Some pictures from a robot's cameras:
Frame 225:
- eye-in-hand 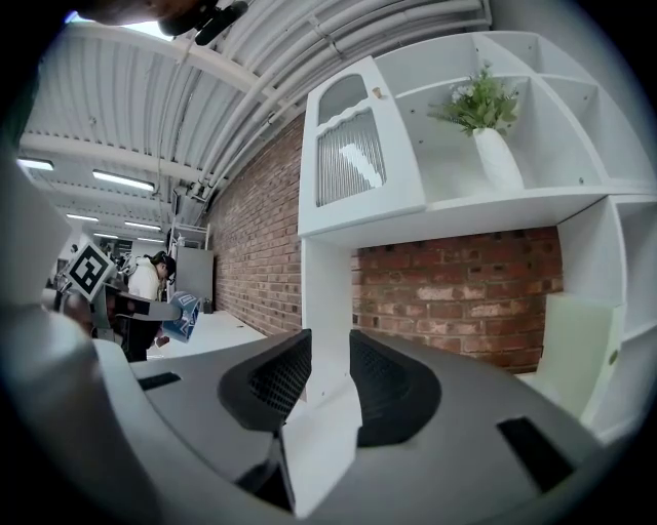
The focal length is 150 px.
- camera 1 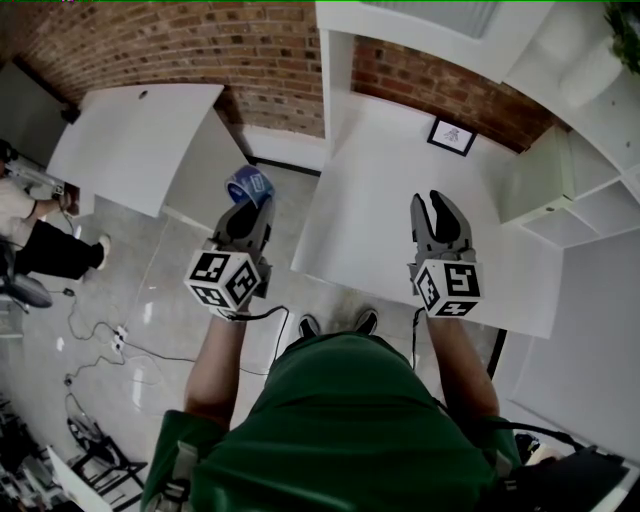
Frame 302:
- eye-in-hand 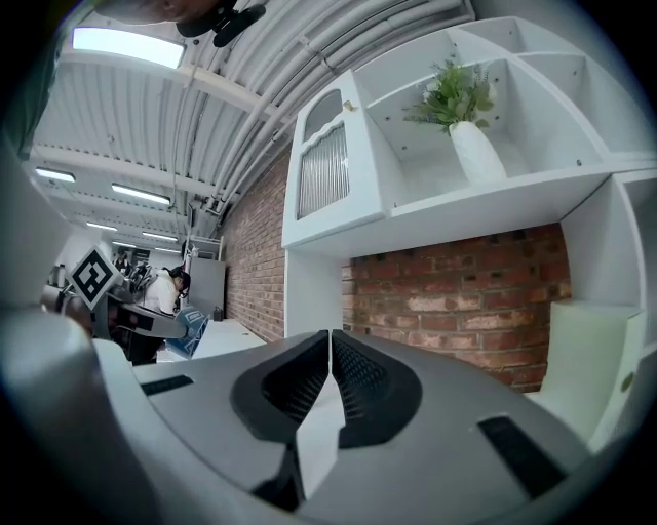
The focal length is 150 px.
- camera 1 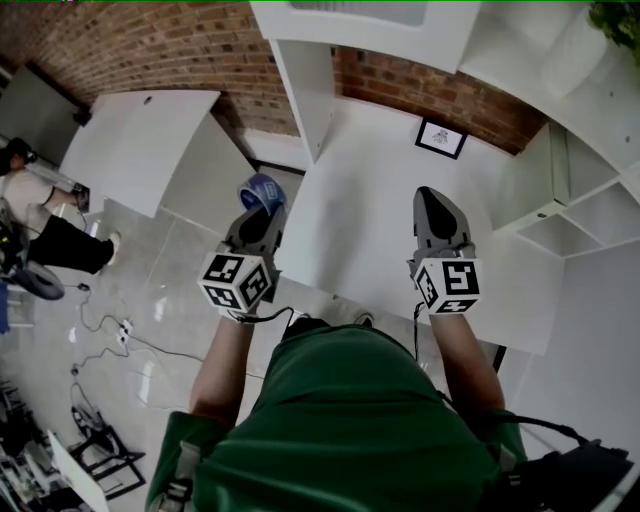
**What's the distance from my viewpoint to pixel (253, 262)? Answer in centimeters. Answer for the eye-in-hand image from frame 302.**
146.6 centimeters.

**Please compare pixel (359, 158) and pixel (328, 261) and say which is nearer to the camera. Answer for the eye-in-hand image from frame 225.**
Pixel (359, 158).

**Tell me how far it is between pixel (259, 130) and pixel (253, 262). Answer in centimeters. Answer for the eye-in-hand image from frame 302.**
154.8 centimeters.

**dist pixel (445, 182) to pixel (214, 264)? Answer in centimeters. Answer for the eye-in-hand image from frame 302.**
267.0 centimeters.

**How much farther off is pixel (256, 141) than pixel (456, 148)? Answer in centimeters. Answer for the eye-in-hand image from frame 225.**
106.4 centimeters.

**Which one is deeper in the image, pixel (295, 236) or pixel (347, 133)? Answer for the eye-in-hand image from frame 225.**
Pixel (295, 236).

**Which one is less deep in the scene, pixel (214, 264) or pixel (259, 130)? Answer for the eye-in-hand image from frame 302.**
Pixel (259, 130).

